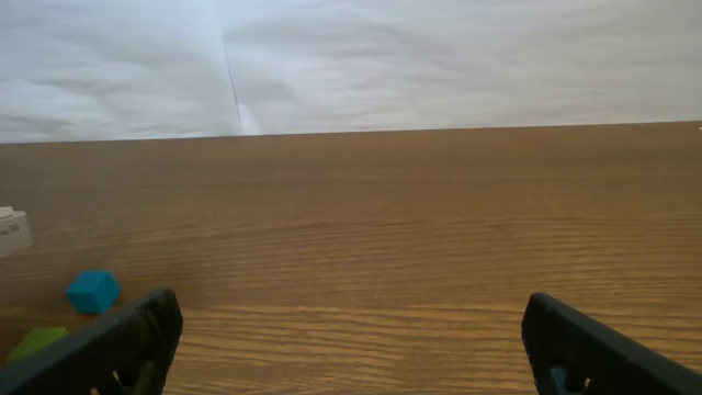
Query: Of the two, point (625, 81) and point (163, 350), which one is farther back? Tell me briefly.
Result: point (625, 81)
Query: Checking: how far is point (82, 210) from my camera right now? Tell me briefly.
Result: 18.4 inches.
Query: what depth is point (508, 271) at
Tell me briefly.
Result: About 13.3 inches.
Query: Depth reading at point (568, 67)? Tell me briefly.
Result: Somewhere near 21.6 inches.
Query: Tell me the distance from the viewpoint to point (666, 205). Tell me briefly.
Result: Approximately 16.1 inches.
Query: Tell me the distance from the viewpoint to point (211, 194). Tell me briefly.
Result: I'd estimate 18.9 inches.
